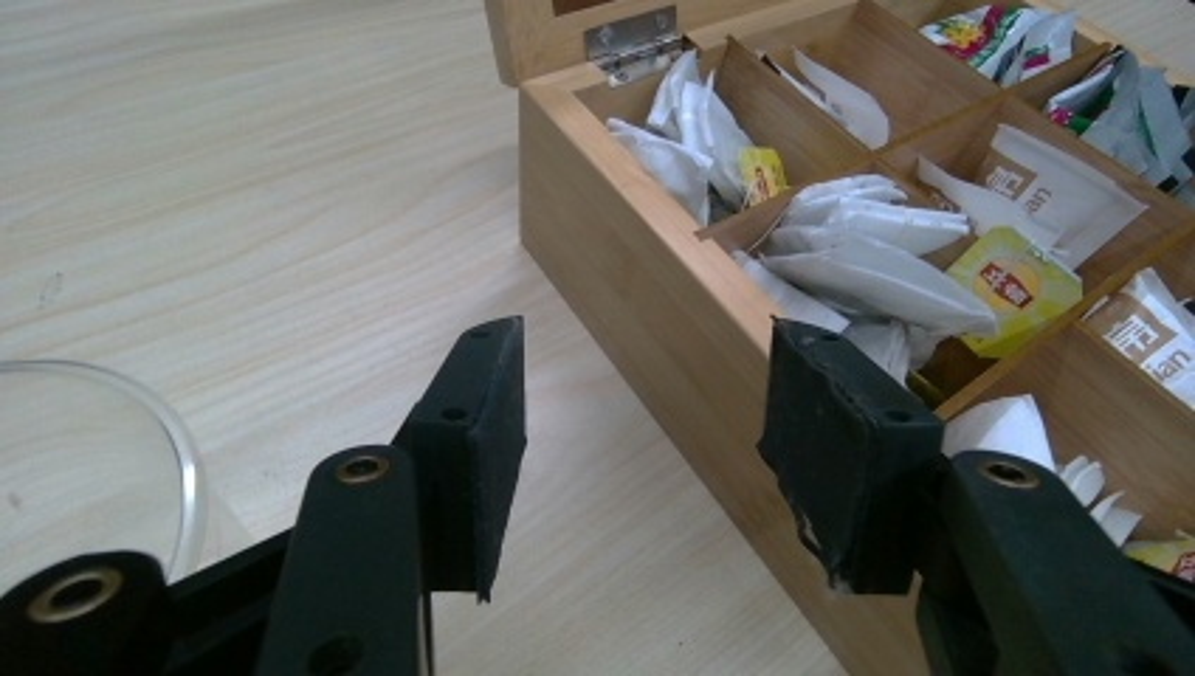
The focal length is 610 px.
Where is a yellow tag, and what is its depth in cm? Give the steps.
Pixel: (1010, 274)
Edge pixels: (966, 254), (1039, 327)
Size in the image = sqrt((1039 - 966)^2 + (327 - 254)^2) = 103 px
Physical size ≈ 2.7 cm
Distance from the camera = focal length * physical size / size in the image = 610 * 2.7 / 103 = 16.0 cm
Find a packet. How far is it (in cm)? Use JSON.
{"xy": [1142, 322], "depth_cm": 18.1}
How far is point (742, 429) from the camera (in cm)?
16.8
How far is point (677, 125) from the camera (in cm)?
19.2
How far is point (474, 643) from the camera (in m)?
0.172
